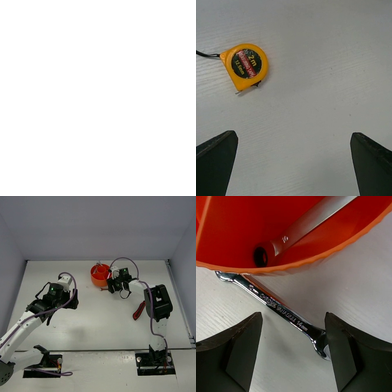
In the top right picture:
(1) How far left or right of the fingertips is the tape measure at <245, 64>? [centimetres] Return JSON. Count right as positive.
Solution: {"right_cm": -7.1}
(2) How far in front of the end effector tip, along its axis, is the tape measure at <245, 64>? [centimetres] Return JSON.
Solution: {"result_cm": 15.8}
